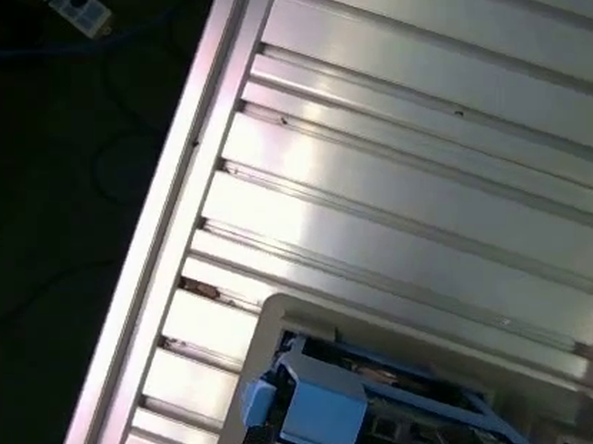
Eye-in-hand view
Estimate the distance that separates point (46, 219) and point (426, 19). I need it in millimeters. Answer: 1073 mm.
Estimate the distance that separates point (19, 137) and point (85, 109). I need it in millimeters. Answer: 156 mm.
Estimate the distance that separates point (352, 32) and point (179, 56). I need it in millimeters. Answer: 937 mm.
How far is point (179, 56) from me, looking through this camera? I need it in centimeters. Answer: 122.9 cm.
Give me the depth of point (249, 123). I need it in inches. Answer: 14.5 in.
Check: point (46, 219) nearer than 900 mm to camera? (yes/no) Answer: No.
